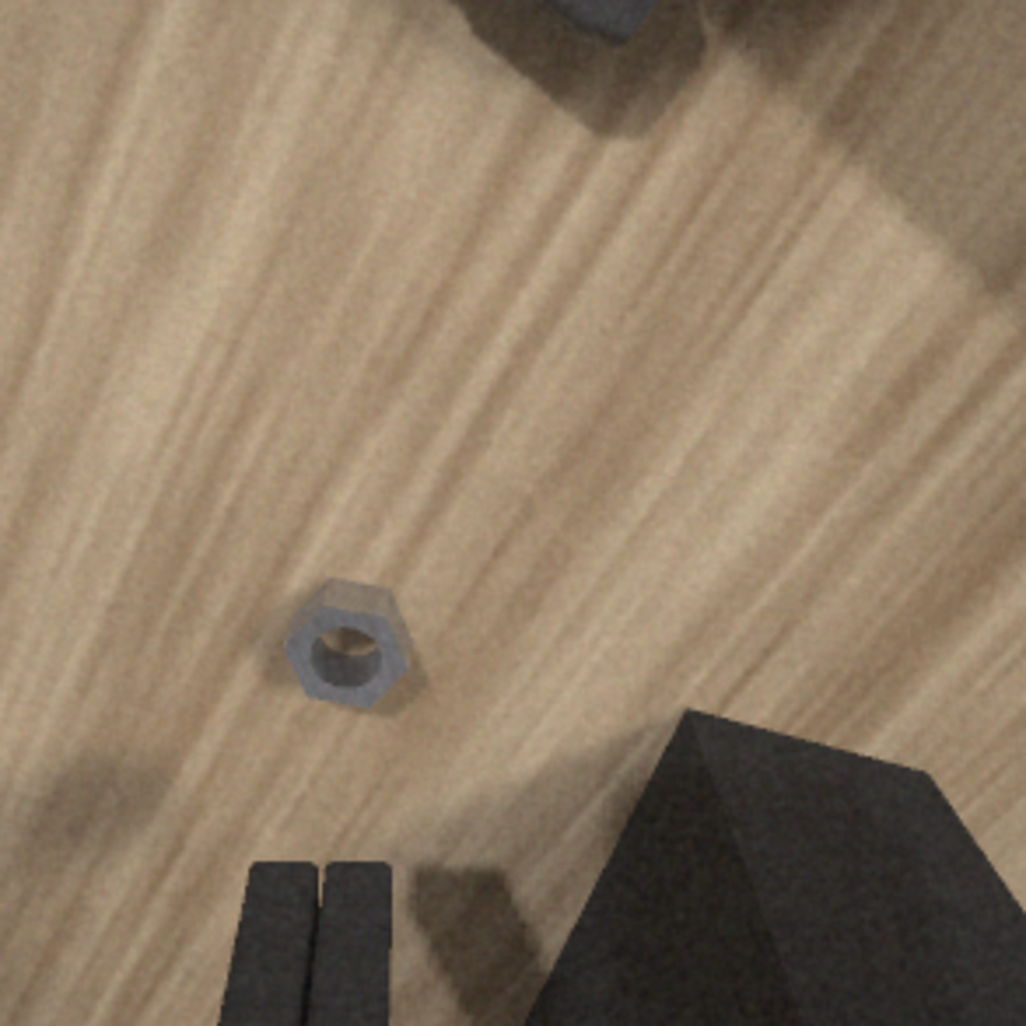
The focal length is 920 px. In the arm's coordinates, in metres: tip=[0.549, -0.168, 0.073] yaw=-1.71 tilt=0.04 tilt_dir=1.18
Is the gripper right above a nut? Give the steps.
Nut: pixel (337, 667)
Going straight down, the gripper lands at: (358, 675)
Gap right in the picture ≈ -0.004 m
Gap up in the picture ≈ 0.006 m
Picture right, in the arm's axes = (cos(yaw), sin(yaw)) = (cos(-1.71), sin(-1.71)) = (-0.139, -0.990)
Picture up, in the arm's axes = (-sin(yaw), cos(yaw)) = (0.990, -0.139)
Move = gap right * picture right + gap up * picture up = -0.004 * (-0.139, -0.990) + 0.006 * (0.990, -0.139) = (0.006, 0.003) m
Goal = tip + move = (0.549, -0.168) + (0.006, 0.003) = (0.555, -0.165) m
Distance to move = sqrt(0.006^2 + 0.003^2) = 0.007 m
Lined up (within 0.02 m)? 0.007 < 0.02, so yes
